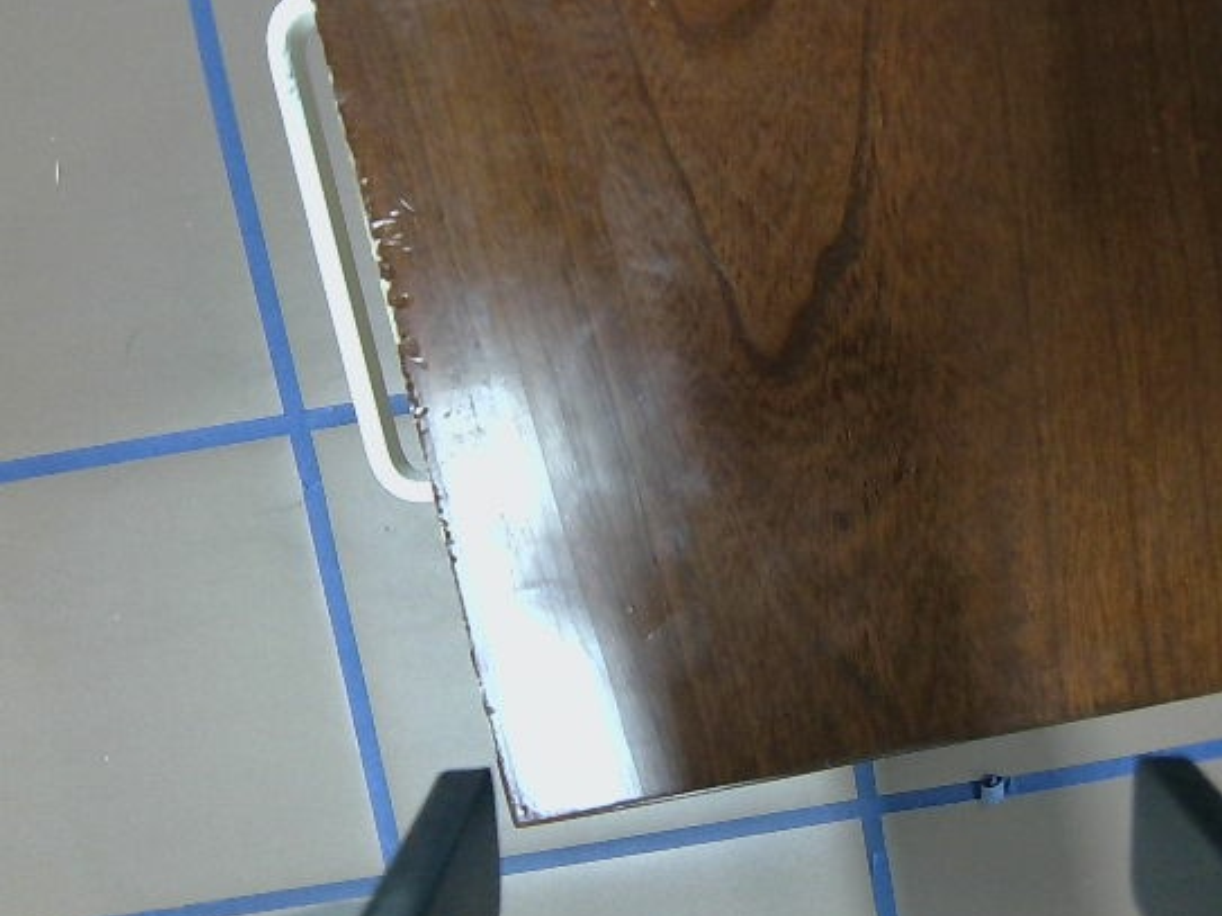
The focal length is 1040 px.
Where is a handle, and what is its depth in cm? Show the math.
Pixel: (336, 250)
Edge pixels: (283, 1), (405, 501)
Size in the image = sqrt((405 - 283)^2 + (501 - 1)^2) = 515 px
True size: about 16.3 cm
Depth = focal length * true size / size in the image = 1040 * 16.3 / 515 = 32.9 cm
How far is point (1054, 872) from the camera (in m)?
0.53
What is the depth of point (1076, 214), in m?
0.28
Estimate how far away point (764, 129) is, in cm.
27.7
